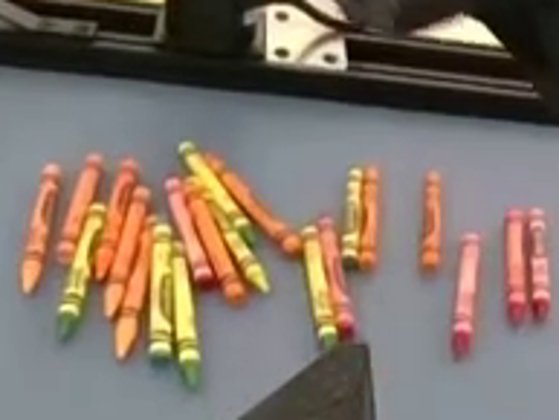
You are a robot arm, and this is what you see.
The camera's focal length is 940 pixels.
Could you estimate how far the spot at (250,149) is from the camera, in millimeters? 544 mm
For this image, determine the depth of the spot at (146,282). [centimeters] 43.4 cm
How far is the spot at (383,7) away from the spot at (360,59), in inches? 13.1 in
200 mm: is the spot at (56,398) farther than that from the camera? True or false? true
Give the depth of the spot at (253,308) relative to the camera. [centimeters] 43.6 cm
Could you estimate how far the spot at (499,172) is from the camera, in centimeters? 55.2 cm
